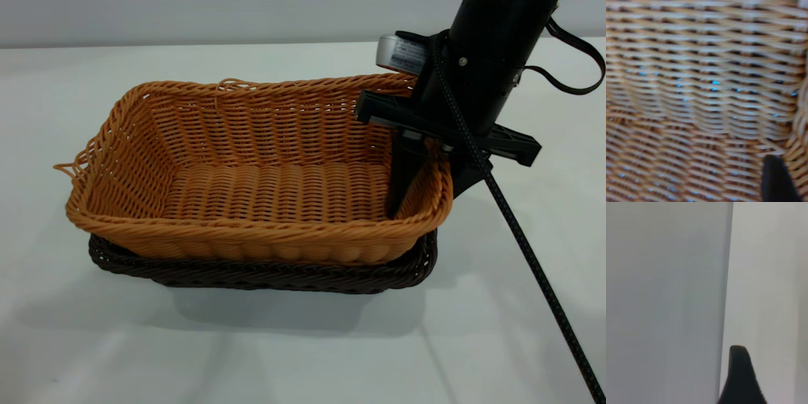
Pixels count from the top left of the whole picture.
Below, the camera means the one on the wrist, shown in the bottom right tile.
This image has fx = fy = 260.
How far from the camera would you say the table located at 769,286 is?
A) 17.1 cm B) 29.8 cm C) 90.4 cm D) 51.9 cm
D
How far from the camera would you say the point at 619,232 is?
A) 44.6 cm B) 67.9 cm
A
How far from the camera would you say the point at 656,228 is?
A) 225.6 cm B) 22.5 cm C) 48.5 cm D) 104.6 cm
C
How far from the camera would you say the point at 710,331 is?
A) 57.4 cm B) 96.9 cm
A
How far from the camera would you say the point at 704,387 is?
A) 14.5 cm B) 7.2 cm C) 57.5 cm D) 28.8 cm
C
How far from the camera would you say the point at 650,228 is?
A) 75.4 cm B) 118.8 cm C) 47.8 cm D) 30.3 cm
C
